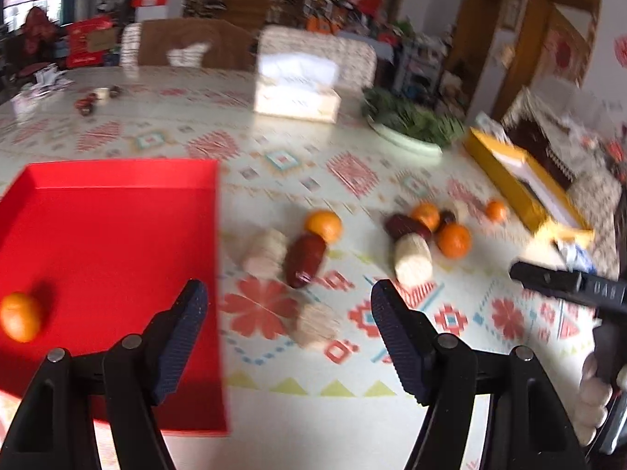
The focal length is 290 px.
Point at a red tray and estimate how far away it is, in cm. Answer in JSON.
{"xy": [107, 239], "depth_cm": 21.0}
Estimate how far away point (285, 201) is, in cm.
29.6
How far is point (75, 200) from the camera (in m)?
0.235
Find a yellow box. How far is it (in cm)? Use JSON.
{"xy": [482, 146], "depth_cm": 48.7}
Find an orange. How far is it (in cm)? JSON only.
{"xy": [323, 223], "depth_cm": 23.5}
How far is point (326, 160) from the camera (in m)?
0.377
